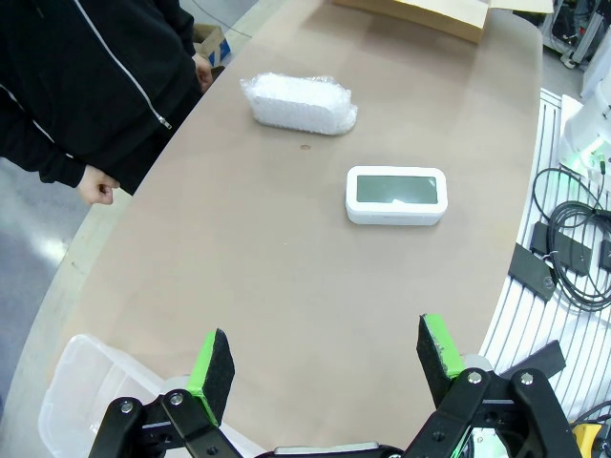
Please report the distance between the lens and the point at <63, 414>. 0.37 metres.
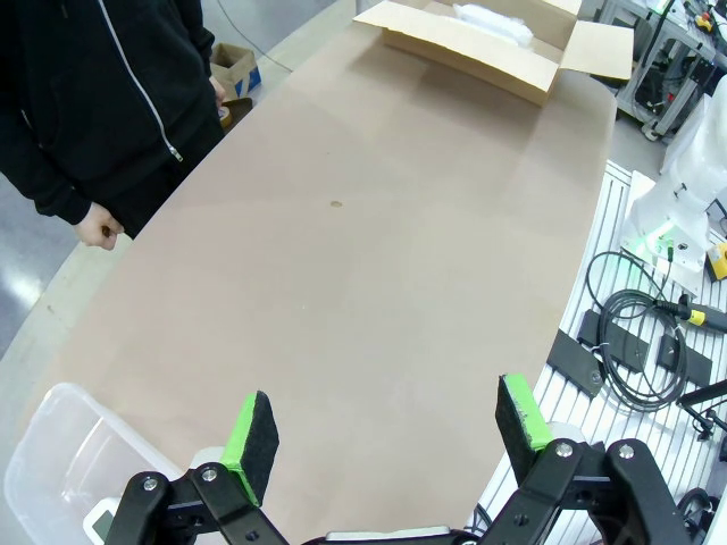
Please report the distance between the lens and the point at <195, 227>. 0.57 metres.
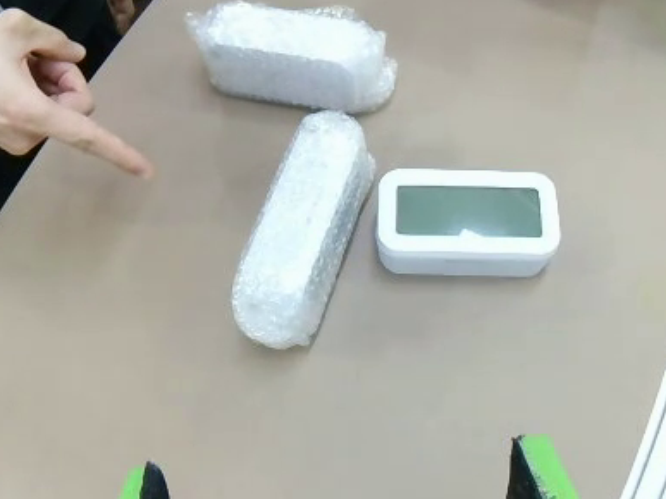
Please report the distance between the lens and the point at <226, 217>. 0.52 metres.
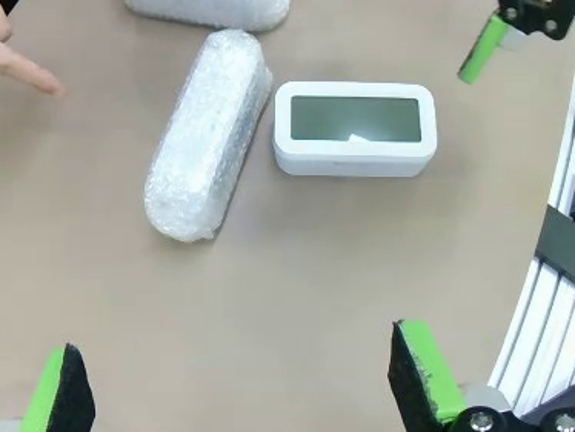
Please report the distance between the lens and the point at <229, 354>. 0.45 metres.
